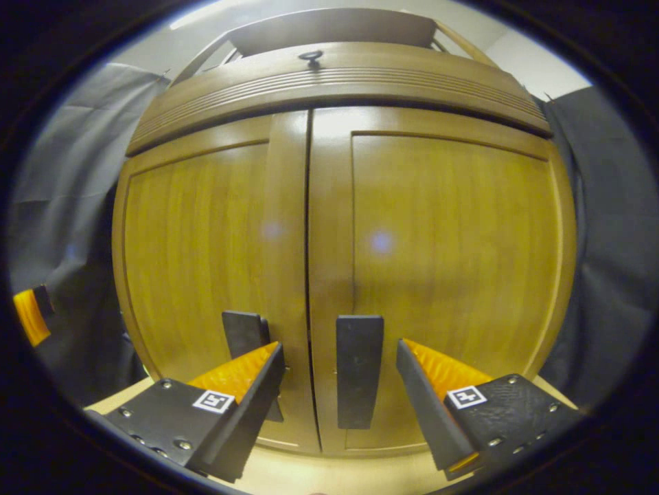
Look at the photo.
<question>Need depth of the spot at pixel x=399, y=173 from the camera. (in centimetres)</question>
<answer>14.9 cm.</answer>
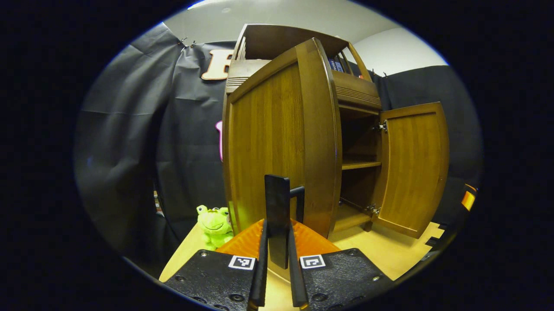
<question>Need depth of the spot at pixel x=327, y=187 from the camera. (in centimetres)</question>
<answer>11.5 cm.</answer>
